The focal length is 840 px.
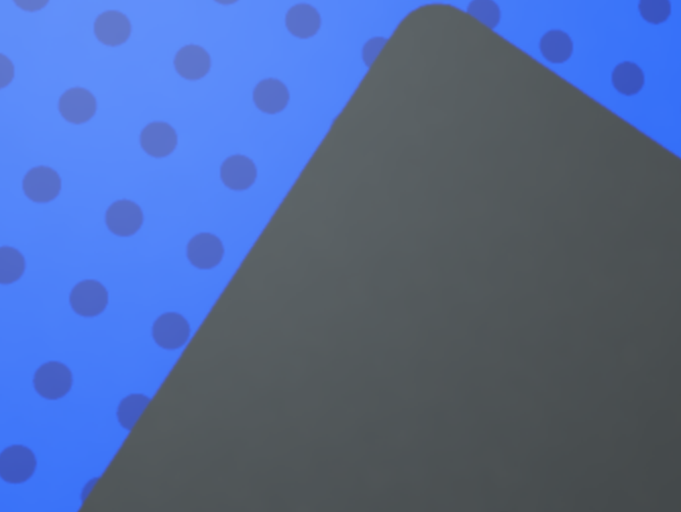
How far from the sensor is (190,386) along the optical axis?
19.1 cm

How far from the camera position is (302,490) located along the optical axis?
0.192m

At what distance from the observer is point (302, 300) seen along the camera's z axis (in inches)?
7.63

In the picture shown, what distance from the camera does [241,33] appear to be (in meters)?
0.196

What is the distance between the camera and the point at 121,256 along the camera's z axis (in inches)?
7.55

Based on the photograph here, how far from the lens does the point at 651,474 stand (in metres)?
0.200

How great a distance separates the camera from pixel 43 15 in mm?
192
